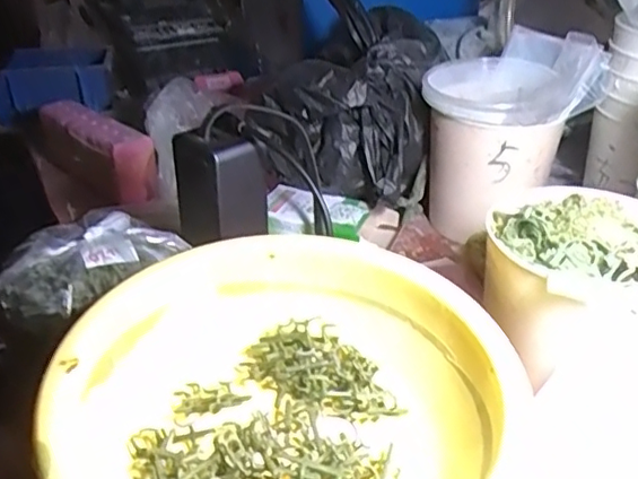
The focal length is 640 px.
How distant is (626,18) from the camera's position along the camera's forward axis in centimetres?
50.5

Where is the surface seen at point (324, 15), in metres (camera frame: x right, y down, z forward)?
(0.007, -0.271, 0.777)

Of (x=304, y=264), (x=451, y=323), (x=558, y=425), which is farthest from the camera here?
(x=304, y=264)

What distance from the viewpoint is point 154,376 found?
0.381 metres

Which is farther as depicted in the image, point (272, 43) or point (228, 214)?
point (272, 43)

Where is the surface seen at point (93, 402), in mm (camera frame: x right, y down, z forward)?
(-115, 83, 329)

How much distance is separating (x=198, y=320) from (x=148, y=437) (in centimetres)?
7.7

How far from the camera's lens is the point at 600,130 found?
54.8cm

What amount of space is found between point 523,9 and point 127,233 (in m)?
0.876

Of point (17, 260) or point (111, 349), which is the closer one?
point (111, 349)

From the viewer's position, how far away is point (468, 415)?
0.342 m

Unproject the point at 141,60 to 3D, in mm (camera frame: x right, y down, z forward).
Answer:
(-245, -247, 888)

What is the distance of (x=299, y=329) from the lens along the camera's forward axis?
0.405 m

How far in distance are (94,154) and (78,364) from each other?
412 millimetres

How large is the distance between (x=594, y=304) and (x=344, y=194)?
0.298 m

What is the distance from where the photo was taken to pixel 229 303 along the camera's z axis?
1.348 ft

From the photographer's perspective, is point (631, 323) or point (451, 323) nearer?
point (631, 323)

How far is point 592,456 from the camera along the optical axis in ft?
1.050

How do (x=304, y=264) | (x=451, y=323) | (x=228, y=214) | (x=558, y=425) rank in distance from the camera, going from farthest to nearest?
(x=228, y=214)
(x=304, y=264)
(x=451, y=323)
(x=558, y=425)

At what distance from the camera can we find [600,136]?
549 millimetres

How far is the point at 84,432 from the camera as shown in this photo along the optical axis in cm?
31.1

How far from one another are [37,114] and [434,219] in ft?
1.789

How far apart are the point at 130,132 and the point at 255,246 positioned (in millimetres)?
335
